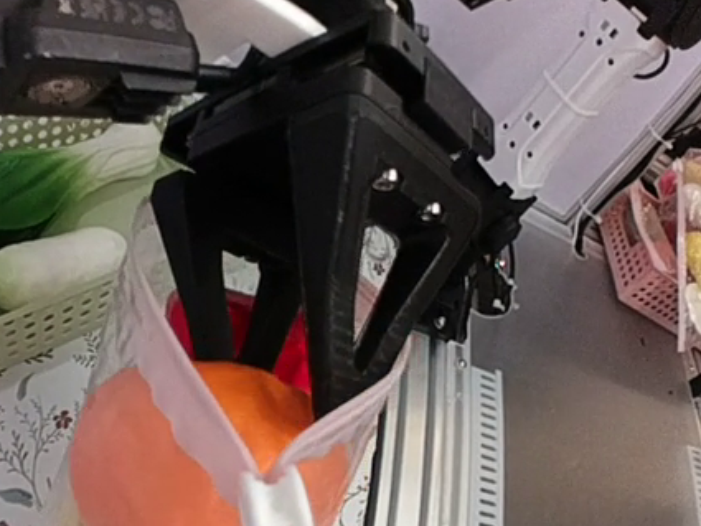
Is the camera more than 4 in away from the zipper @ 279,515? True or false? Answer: False.
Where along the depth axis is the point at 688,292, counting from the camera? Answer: Roughly 25.2 in.
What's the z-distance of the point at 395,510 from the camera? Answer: Roughly 16.6 in.
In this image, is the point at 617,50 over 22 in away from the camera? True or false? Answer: False.
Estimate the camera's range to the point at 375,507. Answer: Roughly 16.4 in.
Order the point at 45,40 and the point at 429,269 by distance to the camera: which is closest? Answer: The point at 45,40.
